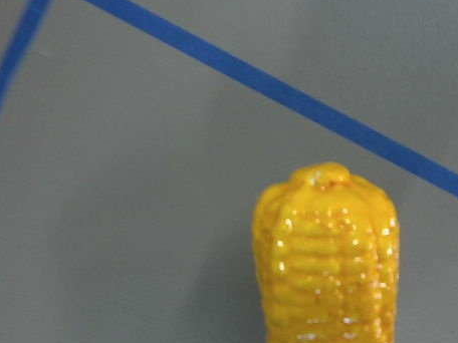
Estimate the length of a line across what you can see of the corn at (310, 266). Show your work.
True span ≈ 4.8 cm
Endpoints: (256, 266), (398, 266)
Span in pixels = 398 − 256 = 142 px
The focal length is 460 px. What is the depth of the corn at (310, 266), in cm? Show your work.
Depth = focal length × true span ÷ span in pixels = 460 × 4.8 ÷ 142 = 15.5 cm
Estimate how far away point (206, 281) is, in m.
0.233
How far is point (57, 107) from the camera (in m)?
0.229
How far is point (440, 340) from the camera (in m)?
0.232
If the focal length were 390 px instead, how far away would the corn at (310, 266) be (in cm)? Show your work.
Depth = focal length × true span ÷ span in pixels = 390 × 4.8 ÷ 142 = 13.2 cm
